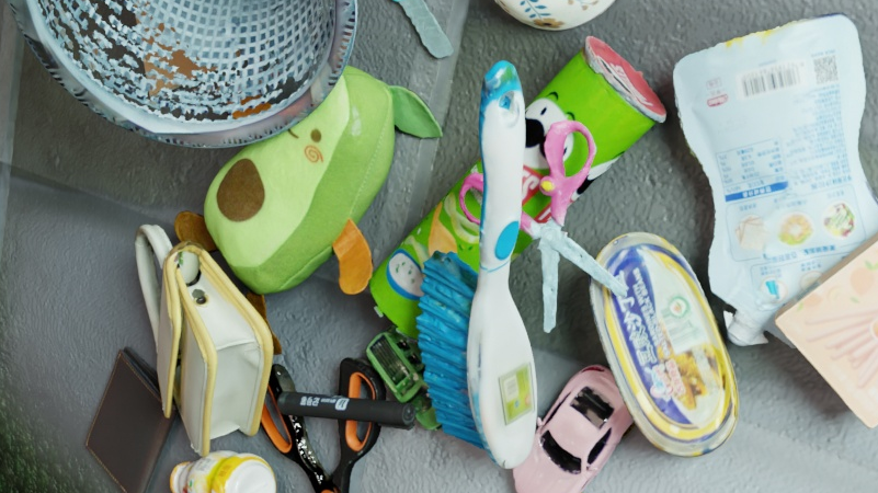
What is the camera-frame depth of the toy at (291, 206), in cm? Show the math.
Edge pixels: (424, 102), (247, 296)
Real span across the line of sight ~ 20.4 cm
Apparent span = sqrt((424 - 247)**2 + (296 - 102)**2) = 263 px
Focal length ~ 1010 px
Distance = focal length * real span / apparent span = 1010 * 20.4 / 263 = 78.3 cm
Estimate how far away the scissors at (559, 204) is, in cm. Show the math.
Edge pixels: (575, 120), (614, 294)
Real span across the line of sight ~ 11.3 cm
Apparent span = sqrt((614 - 575)**2 + (294 - 120)**2) = 178 px
Distance = focal length * real span / apparent span = 1010 * 11.3 / 178 = 64.1 cm
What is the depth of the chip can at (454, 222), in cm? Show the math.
Edge pixels: (634, 69), (397, 330)
Real span across the line of sight ~ 24.3 cm
Apparent span = sqrt((634 - 397)**2 + (330 - 69)**2) = 353 px
Distance = focal length * real span / apparent span = 1010 * 24.3 / 353 = 69.5 cm
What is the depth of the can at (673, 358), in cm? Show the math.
Edge pixels: (621, 235), (707, 453)
Real span across the line of sight ~ 15.1 cm
Apparent span = sqrt((707 - 621)**2 + (453 - 235)**2) = 234 px
Distance = focal length * real span / apparent span = 1010 * 15.1 / 234 = 65.2 cm
